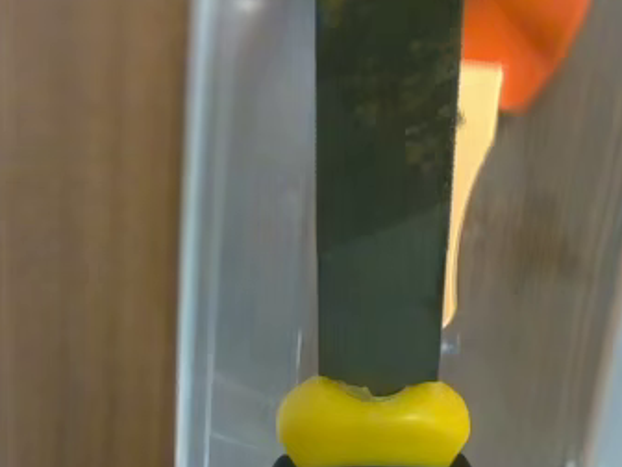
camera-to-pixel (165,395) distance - 15.0 in.
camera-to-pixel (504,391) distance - 11.7 in.
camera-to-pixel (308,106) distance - 12.7 in.
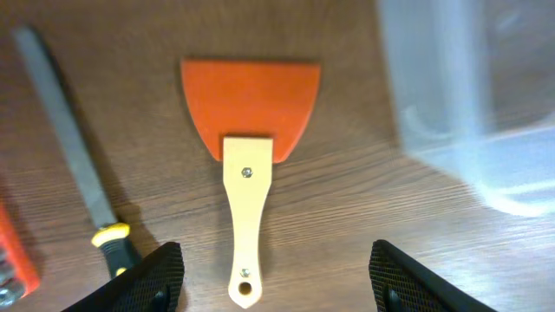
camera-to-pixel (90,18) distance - 7.8 in.
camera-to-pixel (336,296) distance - 8.9 in.
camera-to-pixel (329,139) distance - 8.2 in.
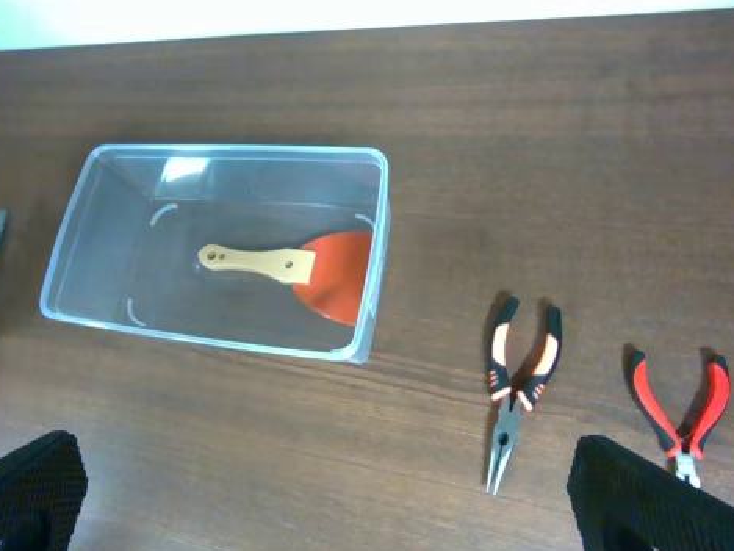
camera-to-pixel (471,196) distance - 20.4 in.
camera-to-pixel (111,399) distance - 20.4 in.
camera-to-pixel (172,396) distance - 20.0 in.
